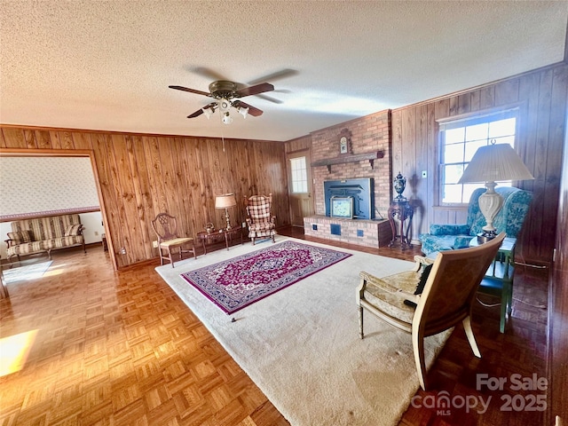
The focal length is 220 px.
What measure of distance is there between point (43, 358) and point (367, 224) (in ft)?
13.9

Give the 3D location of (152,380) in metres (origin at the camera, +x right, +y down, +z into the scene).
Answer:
(-0.90, 1.14, 1.53)

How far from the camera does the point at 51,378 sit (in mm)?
1613

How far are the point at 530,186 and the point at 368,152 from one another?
220 cm

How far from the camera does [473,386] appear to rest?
1.32 meters

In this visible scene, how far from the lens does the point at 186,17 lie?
140 cm

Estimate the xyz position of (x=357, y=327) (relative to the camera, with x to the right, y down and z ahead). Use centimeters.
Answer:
(62, 97, 188)

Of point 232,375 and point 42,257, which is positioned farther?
point 42,257

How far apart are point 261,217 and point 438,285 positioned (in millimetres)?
4024

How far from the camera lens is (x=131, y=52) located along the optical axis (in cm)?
171

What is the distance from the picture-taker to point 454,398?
1.25 metres

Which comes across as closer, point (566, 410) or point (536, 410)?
point (566, 410)

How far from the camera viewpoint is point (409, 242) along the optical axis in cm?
387

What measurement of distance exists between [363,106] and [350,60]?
1.60m

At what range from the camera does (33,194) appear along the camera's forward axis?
18.3 feet

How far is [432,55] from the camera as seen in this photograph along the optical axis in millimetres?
2111

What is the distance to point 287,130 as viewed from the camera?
16.1 ft

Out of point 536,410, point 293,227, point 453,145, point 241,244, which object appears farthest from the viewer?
point 293,227

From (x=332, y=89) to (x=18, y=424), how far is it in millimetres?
3756

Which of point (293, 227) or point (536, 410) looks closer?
point (536, 410)

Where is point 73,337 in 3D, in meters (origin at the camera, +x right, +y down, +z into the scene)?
(-1.96, 1.16, 2.08)

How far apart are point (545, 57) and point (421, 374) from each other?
3.25 m

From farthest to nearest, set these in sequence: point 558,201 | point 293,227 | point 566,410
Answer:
point 293,227
point 558,201
point 566,410
